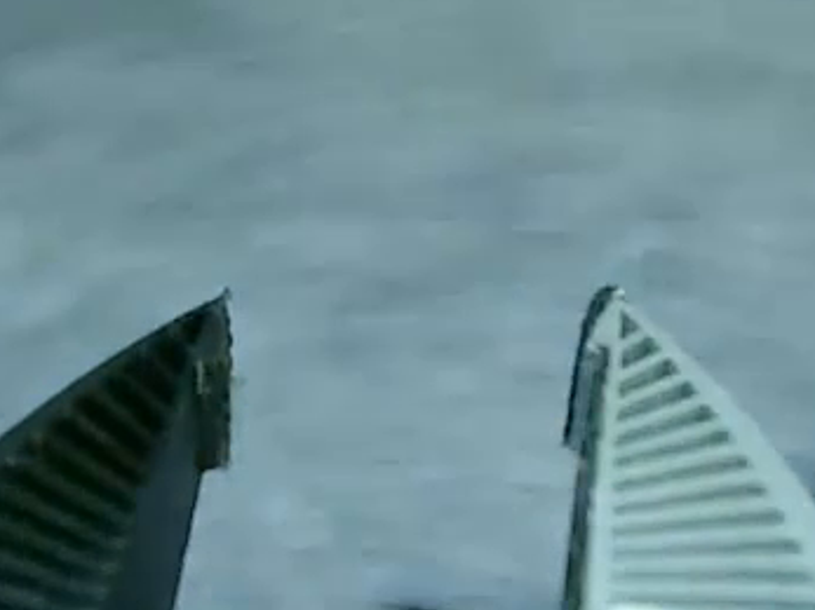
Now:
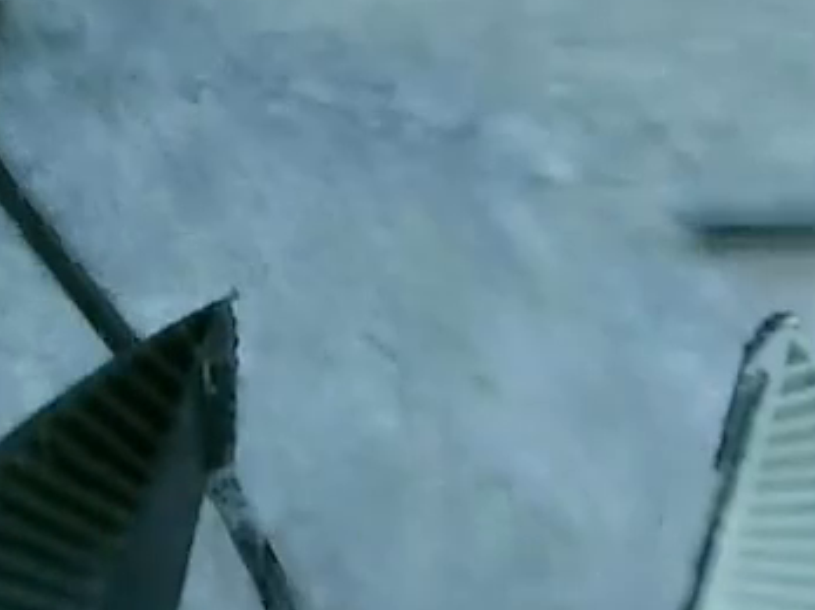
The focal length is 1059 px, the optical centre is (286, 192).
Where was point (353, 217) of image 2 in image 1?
hidden
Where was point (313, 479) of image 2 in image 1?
out of view
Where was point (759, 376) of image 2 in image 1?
on the gripper
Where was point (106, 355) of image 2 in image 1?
out of view
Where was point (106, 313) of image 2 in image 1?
out of view
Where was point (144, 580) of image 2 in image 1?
on the gripper
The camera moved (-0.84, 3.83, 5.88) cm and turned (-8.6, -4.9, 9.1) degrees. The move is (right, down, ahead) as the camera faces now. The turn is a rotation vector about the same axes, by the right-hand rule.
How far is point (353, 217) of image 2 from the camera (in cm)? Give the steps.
Same point in image 1: hidden, so can't triangulate
Depth ≈ 16.0 cm
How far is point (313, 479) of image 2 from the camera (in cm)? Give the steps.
Same point in image 1: out of view, so can't triangulate
Depth ≈ 17.5 cm
